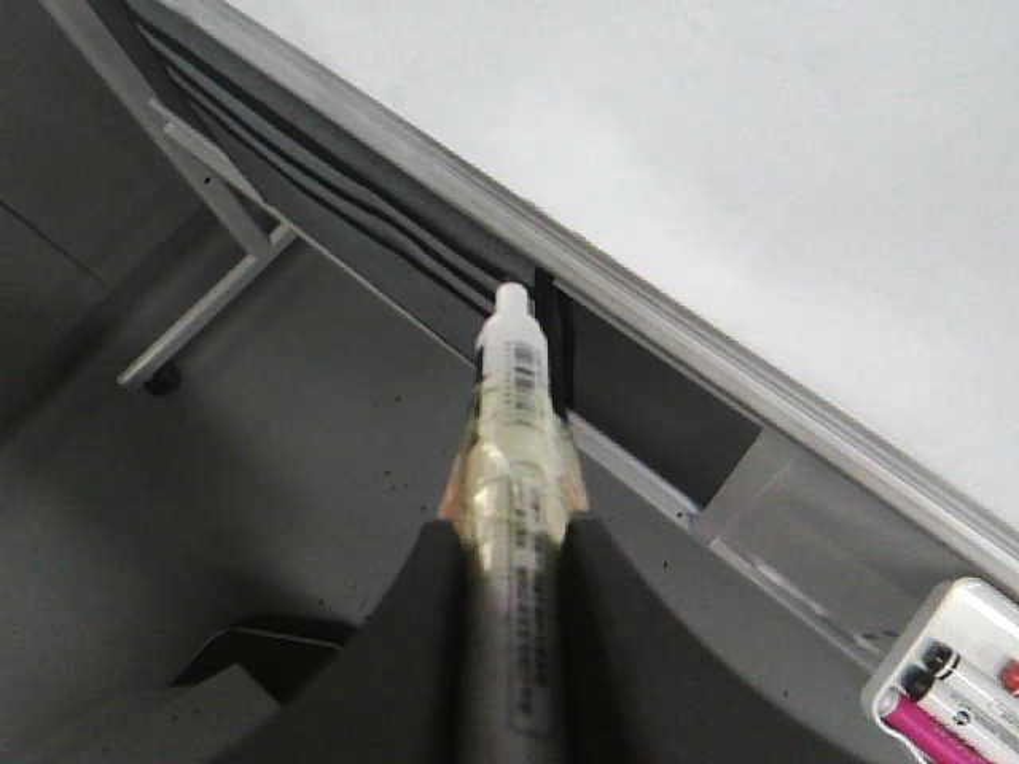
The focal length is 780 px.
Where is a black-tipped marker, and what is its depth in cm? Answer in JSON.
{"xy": [952, 715], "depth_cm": 36.0}
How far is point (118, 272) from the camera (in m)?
1.181
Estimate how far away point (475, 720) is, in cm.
8.8
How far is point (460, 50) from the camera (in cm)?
29.5
